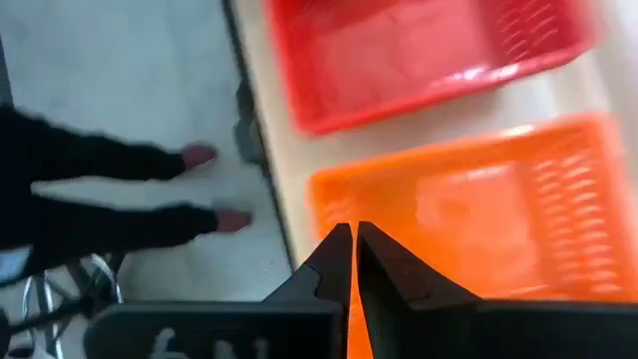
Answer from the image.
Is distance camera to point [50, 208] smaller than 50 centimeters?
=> nope
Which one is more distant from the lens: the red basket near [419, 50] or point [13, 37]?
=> point [13, 37]
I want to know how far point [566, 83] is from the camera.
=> about 34.4 centimeters
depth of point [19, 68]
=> about 149.5 centimeters
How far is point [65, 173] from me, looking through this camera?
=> about 75.0 centimeters
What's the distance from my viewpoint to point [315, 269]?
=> about 7.0 centimeters
